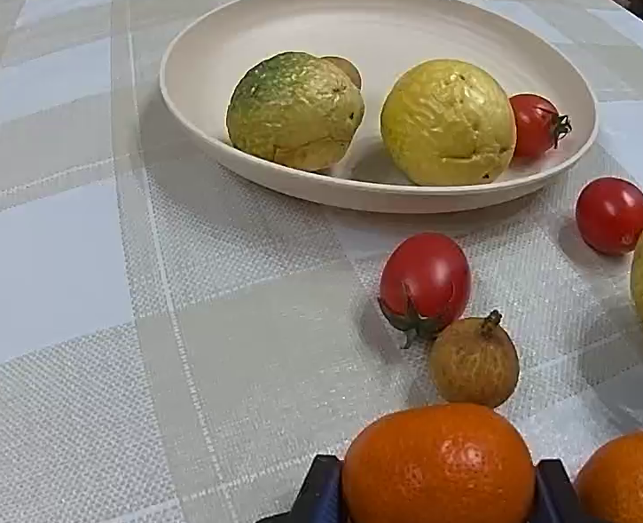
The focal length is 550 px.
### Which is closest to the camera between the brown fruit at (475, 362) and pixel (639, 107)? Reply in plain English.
In the comparison between the brown fruit at (475, 362) and pixel (639, 107), the closer to the camera is the brown fruit at (475, 362).

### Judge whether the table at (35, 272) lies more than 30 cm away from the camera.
no

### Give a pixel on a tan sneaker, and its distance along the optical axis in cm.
There isn't a tan sneaker in this view.

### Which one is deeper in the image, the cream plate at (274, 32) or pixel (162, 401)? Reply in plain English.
Looking at pixel (162, 401) and the cream plate at (274, 32), the one further back is the cream plate at (274, 32).

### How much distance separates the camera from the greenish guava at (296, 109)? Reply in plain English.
From the lens, the greenish guava at (296, 109) is about 17.3 cm away.

